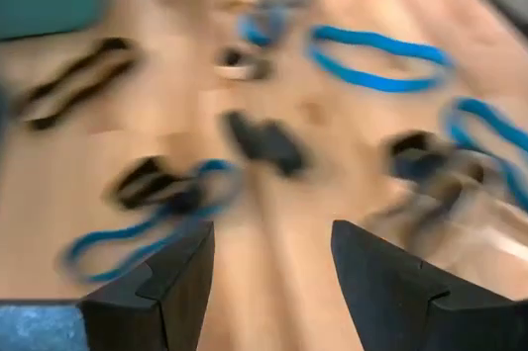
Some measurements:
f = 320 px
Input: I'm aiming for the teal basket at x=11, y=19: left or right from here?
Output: Left.
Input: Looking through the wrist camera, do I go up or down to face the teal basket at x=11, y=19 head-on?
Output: Up.
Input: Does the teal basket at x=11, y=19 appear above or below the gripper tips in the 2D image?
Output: Above.
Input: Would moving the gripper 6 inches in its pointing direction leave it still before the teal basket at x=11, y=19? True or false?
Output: True.
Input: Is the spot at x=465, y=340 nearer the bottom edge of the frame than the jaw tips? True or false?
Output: True.
